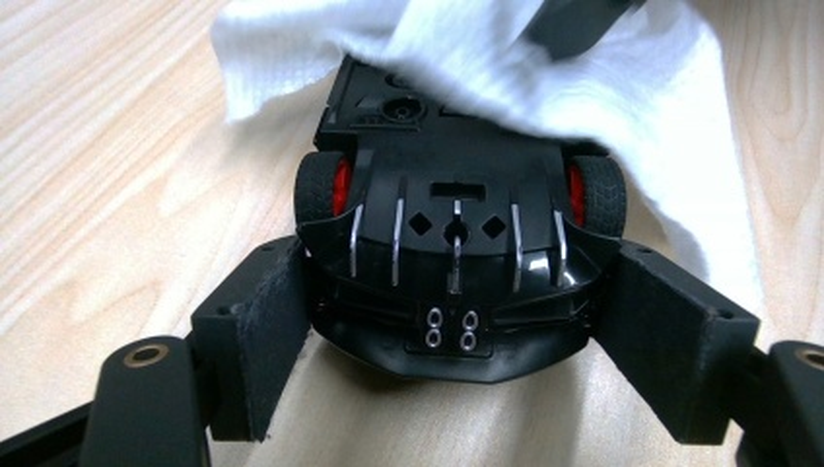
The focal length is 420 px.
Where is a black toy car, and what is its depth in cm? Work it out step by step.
Position in the image: (459, 215)
Edge pixels: (296, 189), (593, 293)
Size in pixels = √((593 − 296)² + (293 − 189)²) = 315 px
Actual size ≈ 6.1 cm
Depth = focal length × actual size / size in pixels = 420 × 6.1 / 315 = 8.1 cm
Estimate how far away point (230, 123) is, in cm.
14.7
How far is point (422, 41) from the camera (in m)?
0.096
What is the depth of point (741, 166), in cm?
14.4
